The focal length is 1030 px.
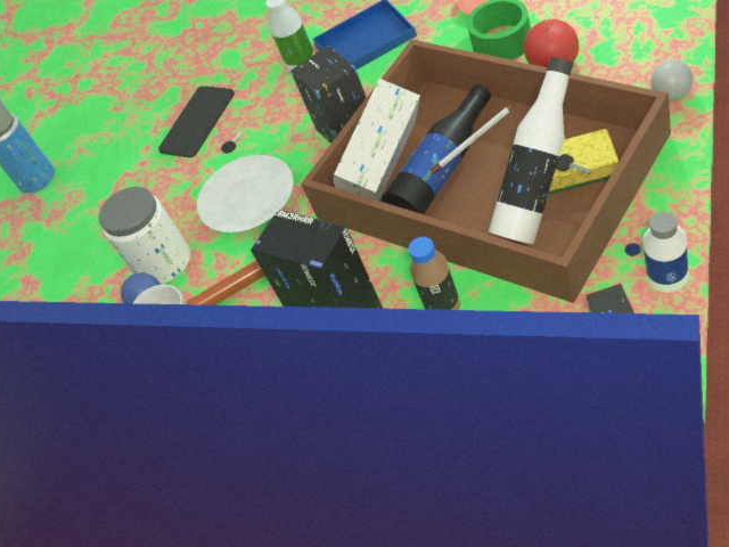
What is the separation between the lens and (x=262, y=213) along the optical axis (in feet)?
4.901

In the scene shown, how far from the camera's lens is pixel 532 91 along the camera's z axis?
1456 mm

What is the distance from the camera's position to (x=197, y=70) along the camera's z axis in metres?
1.752

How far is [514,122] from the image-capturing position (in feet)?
4.827

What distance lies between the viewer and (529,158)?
1.275m

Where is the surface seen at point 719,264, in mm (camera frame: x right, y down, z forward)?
(785, -19, 2262)

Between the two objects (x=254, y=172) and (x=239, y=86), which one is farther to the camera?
(x=239, y=86)

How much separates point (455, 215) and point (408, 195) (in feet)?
0.248

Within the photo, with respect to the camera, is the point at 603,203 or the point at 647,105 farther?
the point at 647,105

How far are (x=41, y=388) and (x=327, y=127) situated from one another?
2.298 ft

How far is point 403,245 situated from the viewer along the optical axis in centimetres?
138.7

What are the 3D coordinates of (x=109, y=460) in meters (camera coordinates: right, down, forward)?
(-0.253, 0.186, 1.036)

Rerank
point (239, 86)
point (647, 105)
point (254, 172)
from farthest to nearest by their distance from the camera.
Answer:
point (239, 86) > point (254, 172) > point (647, 105)

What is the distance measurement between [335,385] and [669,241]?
53.6 cm

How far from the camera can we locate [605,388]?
724 mm

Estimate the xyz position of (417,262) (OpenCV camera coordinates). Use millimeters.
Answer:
(63, -13, 1225)

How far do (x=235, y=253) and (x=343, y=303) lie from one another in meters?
0.287

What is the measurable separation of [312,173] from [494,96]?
1.001 feet

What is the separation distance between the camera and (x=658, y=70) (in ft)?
4.553

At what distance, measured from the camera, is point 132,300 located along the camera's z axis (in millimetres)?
1407

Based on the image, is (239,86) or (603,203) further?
(239,86)

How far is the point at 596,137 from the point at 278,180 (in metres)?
0.463

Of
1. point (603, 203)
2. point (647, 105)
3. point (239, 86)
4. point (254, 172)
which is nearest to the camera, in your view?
point (603, 203)
